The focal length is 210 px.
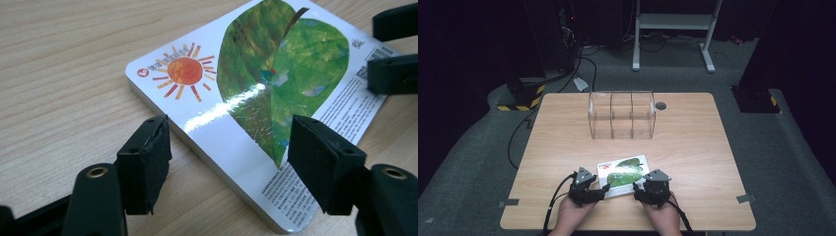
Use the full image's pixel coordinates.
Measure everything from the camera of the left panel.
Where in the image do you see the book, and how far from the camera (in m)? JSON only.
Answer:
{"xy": [256, 98], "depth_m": 0.130}

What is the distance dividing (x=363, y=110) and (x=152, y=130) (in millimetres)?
135

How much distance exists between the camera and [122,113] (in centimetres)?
12.5

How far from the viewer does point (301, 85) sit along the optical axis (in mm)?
142

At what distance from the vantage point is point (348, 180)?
0.065m

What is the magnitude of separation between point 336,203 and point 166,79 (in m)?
0.099

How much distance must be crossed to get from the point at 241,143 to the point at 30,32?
0.529ft

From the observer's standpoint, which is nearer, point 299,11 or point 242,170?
point 242,170

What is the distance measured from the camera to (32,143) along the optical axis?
4.27 inches

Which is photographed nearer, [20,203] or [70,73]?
[20,203]

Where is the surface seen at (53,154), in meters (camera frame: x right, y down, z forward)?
(-0.079, 0.019, 0.107)

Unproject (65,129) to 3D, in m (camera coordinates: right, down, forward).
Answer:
(-0.078, 0.006, 0.115)

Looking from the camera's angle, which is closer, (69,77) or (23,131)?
(23,131)

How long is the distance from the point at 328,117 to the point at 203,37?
9.4 cm

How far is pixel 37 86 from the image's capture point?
0.413 ft

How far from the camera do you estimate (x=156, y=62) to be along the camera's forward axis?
126 mm

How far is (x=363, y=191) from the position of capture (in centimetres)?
6.2

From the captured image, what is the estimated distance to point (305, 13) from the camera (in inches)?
7.22
